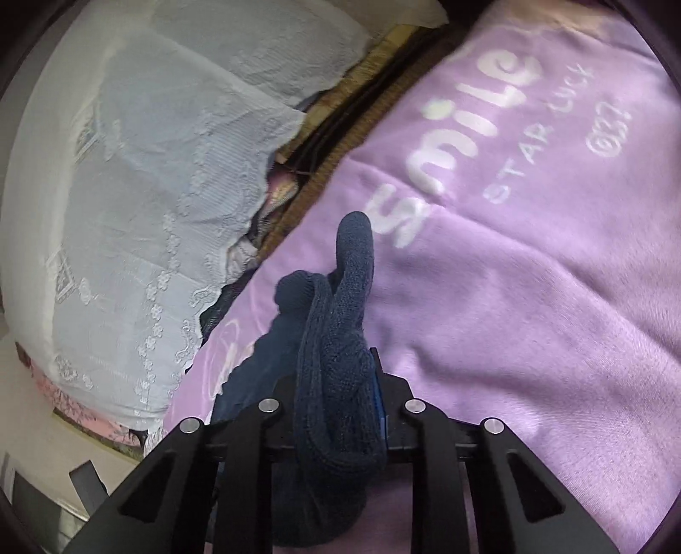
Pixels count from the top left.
Q: Of the purple blanket at pixel 532,298 and the surface at 139,173, which is a longer way from the camera?
A: the surface at 139,173
Q: which of the surface at 121,314 and the surface at 349,397 does the camera see from farther away
A: the surface at 121,314
Q: Work out which of the surface at 166,186 and the surface at 534,311 is closer to the camera.
A: the surface at 534,311
Q: Find the distance between the surface at 258,127 and the camera.
A: about 38.5cm
Q: Distance from camera to the surface at 265,152: does it exceed 100cm? True or false?
A: false
